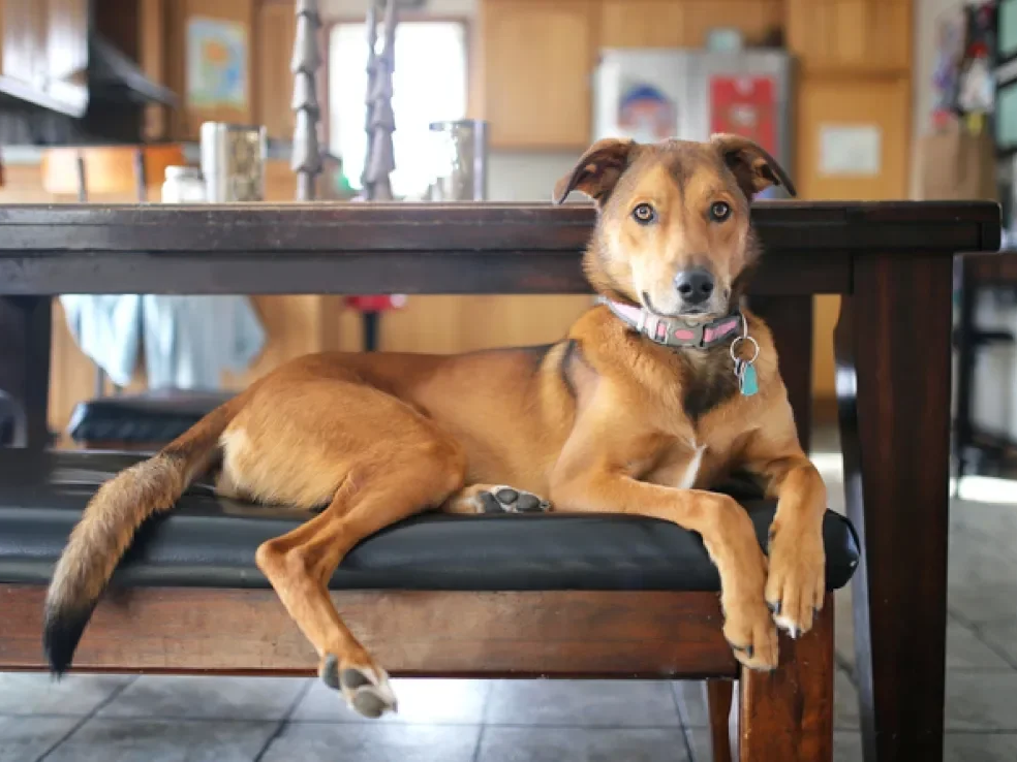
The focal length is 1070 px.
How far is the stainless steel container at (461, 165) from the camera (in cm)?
191.0
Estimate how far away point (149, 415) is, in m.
2.16
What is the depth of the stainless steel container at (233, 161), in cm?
183.8
